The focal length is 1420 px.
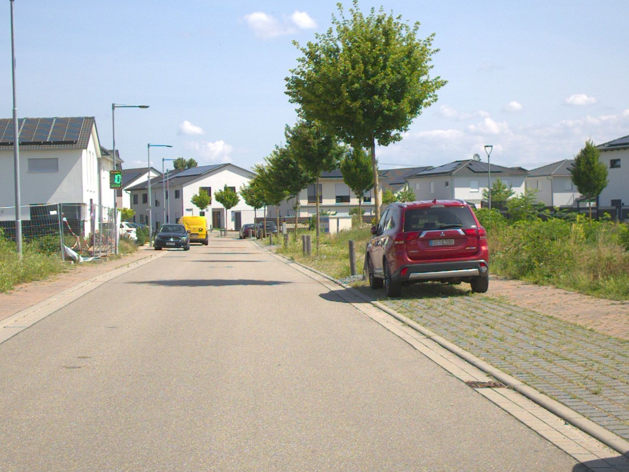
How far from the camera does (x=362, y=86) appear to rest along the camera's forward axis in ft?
98.6

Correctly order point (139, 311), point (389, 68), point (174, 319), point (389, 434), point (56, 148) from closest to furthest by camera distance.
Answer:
point (389, 434), point (174, 319), point (139, 311), point (389, 68), point (56, 148)

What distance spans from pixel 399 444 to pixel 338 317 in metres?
11.4

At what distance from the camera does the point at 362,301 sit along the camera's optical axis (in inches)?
973

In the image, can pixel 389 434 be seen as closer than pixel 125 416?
Yes

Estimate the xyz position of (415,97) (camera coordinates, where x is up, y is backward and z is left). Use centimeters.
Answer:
(297, -3076, -218)

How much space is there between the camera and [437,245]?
2426 cm

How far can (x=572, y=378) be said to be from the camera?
12.9 m

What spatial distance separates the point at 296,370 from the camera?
1403 centimetres

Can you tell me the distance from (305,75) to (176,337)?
47.6ft

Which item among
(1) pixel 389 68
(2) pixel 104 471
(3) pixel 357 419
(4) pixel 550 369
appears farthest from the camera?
(1) pixel 389 68

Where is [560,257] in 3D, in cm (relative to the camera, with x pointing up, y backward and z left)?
(-42, -2880, -498)

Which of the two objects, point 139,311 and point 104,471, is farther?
point 139,311

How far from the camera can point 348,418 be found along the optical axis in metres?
10.8

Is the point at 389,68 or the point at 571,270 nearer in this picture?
the point at 571,270

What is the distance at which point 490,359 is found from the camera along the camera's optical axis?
48.4ft

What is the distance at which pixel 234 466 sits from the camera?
28.1 ft

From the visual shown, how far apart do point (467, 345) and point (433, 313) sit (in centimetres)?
491

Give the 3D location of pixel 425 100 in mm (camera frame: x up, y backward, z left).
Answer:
(2888, -30567, -2386)

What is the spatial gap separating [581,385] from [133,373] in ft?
13.9

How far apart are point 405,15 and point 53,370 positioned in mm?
18118

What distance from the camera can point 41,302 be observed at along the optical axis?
24.0m

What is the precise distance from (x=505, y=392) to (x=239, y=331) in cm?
657
